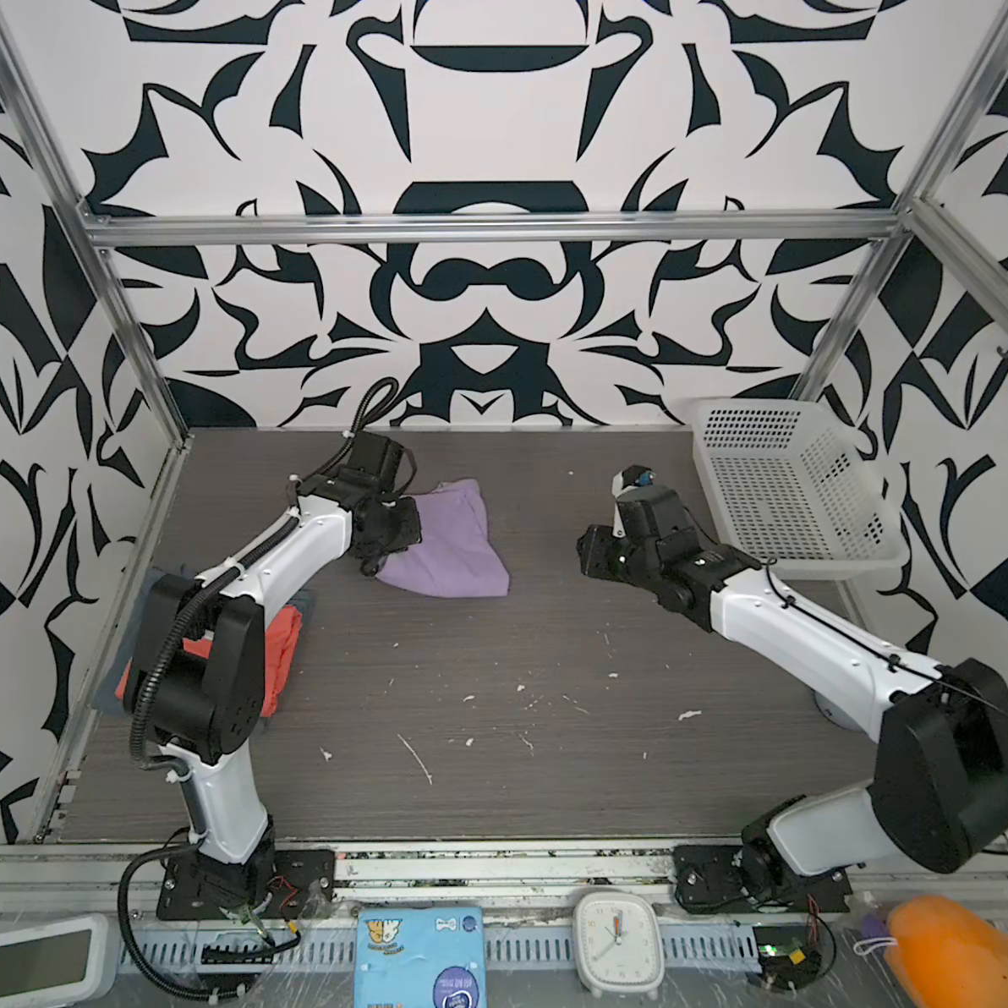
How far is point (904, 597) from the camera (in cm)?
95.8
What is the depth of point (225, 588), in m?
0.513
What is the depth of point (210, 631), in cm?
48.8
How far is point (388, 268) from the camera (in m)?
1.027
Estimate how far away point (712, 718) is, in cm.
88.2
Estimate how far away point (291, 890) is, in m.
0.728
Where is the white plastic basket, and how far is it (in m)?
(790, 492), 1.139 m
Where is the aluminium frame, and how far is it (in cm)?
(908, 224), 91.4 cm
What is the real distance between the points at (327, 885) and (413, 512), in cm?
45.5
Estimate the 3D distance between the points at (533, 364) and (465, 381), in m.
0.128
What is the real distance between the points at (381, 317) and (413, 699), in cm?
63.2
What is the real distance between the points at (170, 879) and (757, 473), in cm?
109.4
